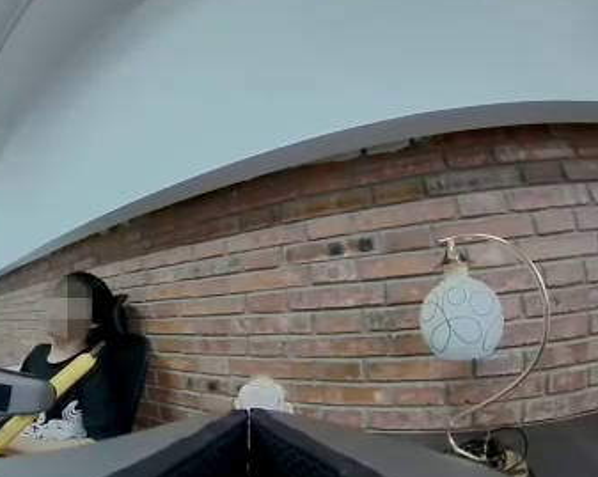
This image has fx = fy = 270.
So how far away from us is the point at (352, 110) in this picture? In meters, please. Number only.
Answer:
0.563
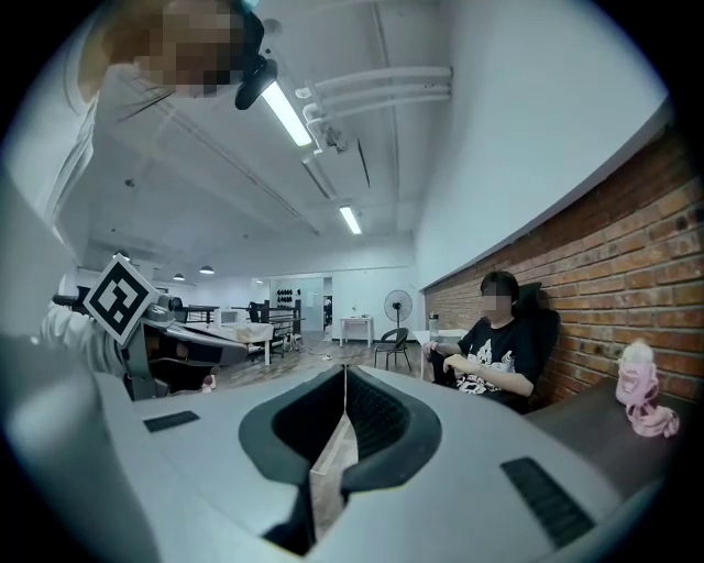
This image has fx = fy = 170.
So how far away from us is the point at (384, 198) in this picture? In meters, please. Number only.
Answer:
2.973
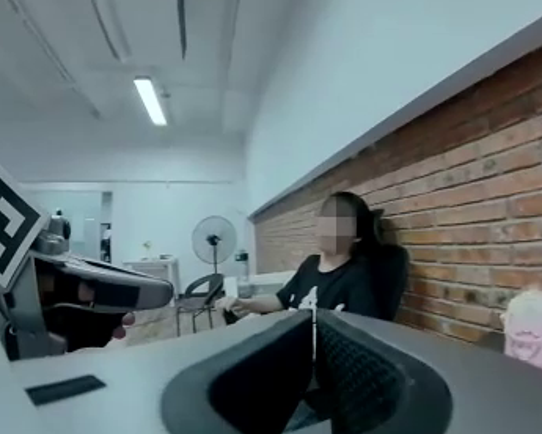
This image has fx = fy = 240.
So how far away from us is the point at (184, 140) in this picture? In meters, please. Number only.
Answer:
4.085
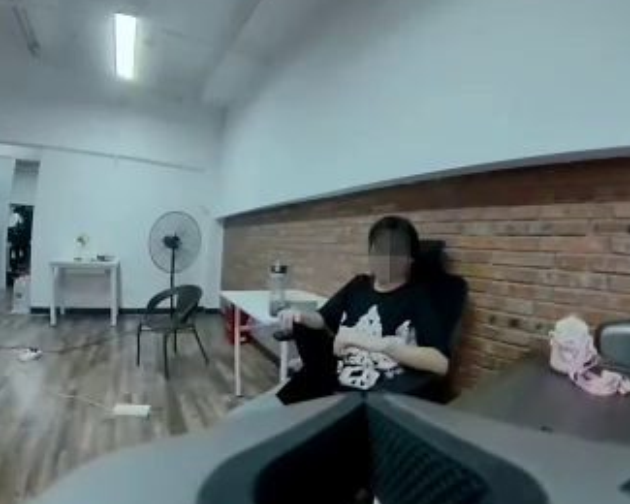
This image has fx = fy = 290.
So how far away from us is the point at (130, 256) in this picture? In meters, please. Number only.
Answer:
3.394
